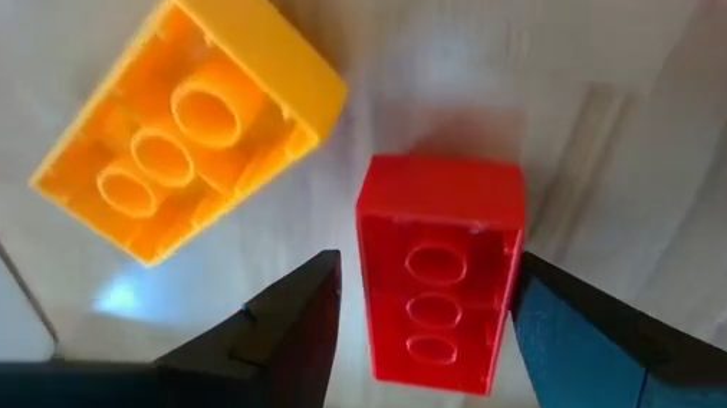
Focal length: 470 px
> how far between the orange brick at 193,111 and the red brick at 437,283
Reply in plain English.
About 5.7 cm.
> Tell me if the red brick at 437,283 would slide into a 7 cm opening without touching the sides.
yep
> distance camera the orange brick at 193,111
Reply in plain English.
Somewhere near 8.1 cm.
> Let me know the depth of the red brick at 437,283. Reply in plain English.
Somewhere near 9.6 cm.
